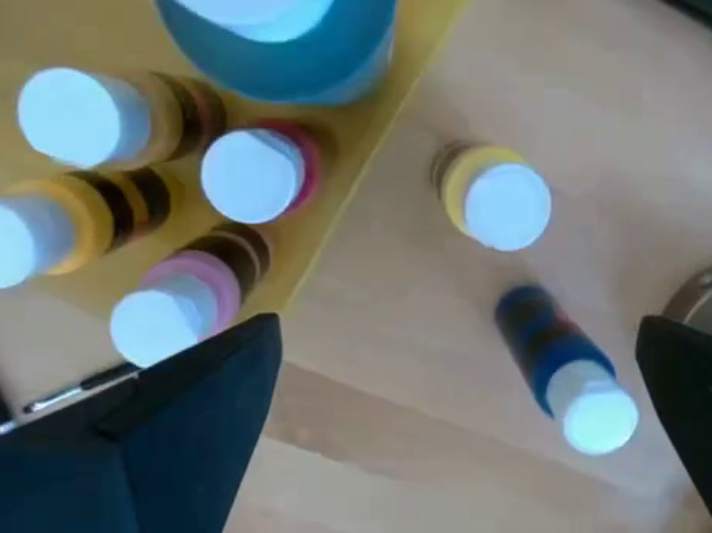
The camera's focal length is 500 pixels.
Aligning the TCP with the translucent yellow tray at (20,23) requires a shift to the left.
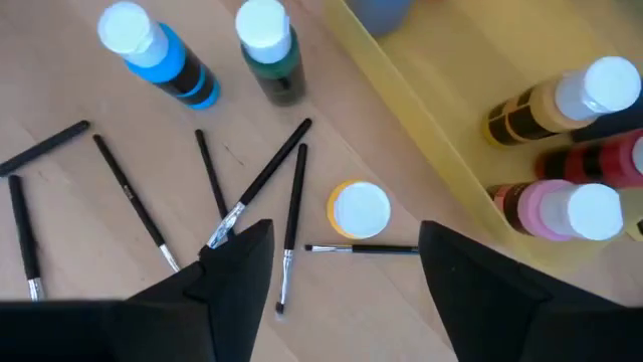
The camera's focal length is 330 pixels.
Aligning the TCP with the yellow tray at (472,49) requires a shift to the right.
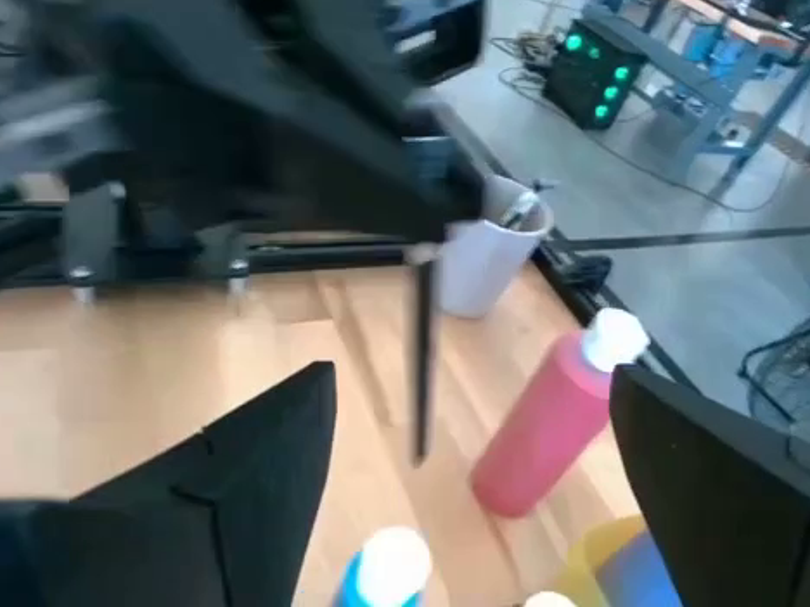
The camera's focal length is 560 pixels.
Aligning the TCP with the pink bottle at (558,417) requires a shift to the right.
